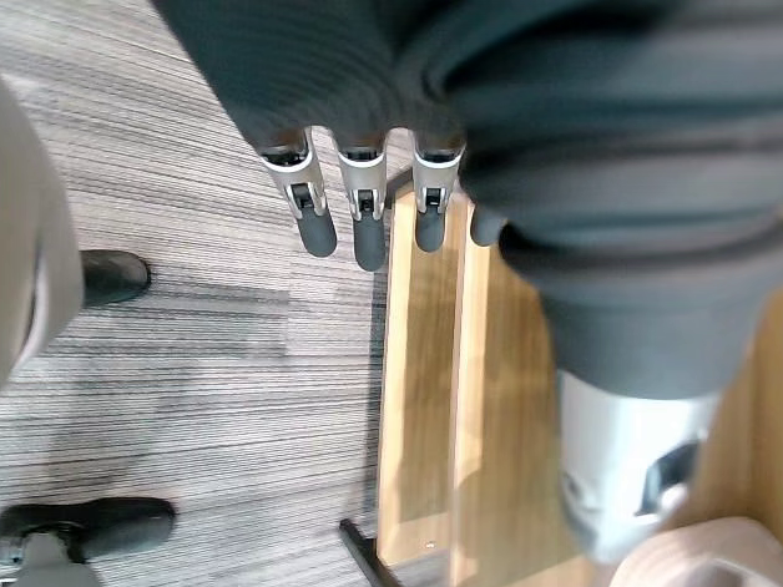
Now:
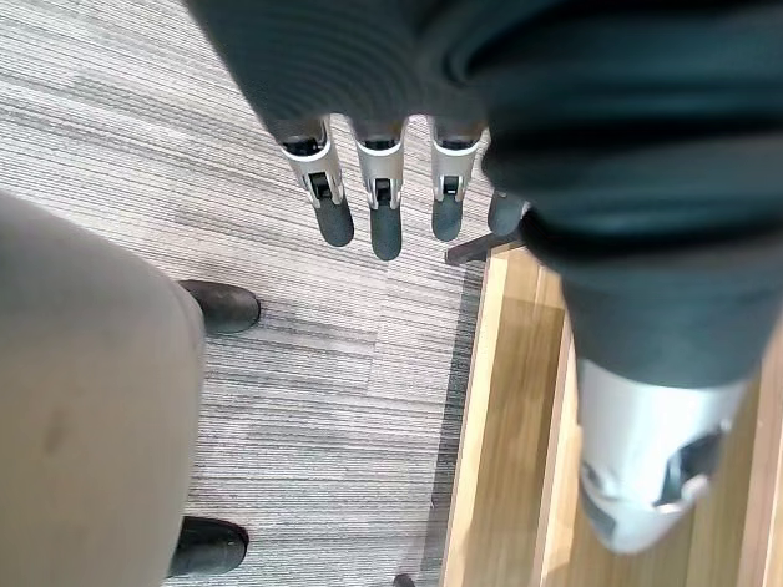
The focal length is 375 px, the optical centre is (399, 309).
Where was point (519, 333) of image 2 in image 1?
[429, 275]
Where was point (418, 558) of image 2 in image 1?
[359, 502]
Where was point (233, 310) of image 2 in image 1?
[118, 278]
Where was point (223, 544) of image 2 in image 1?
[147, 519]
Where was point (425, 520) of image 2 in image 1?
[362, 466]
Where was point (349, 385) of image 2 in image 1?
[265, 347]
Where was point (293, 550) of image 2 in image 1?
[226, 515]
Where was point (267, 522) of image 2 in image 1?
[194, 492]
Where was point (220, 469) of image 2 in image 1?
[131, 446]
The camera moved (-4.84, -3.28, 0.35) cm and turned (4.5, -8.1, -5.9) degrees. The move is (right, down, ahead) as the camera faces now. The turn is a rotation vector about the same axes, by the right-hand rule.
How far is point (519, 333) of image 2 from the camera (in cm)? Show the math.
Match in image 1: (429, 275)
Lens distortion: small
Corrected for the turn = (429, 275) rotated by (-4.5, 8.1, 5.9) degrees = (485, 310)
Shift in x = 485 − 519 = -34 px
Pixels from centre = 485 − 399 = 86 px
Depth = (focal length × move right − pixels from centre × move ahead) / shift = (375 × (-4.84) − 86 × 0.35) / (-34) = (-1815 − 30.1) / (-34) = -1845.1 / (-34) = 54.3 cm
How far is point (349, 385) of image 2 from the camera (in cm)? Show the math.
Match in image 1: (265, 347)
Lens distortion: small
Corrected for the turn = (265, 347) rotated by (-4.5, 8.1, 5.9) degrees = (317, 364)
Shift in x = 317 − 349 = -32 px
Pixels from centre = 317 − 399 = -82 px
Depth = (focal length × move right − pixels from centre × move ahead) / shift = (375 × (-4.84) − (-82) × 0.35) / (-32) = (-1815 − (-28.7)) / (-32) = -1786.3 / (-32) = 55.8 cm
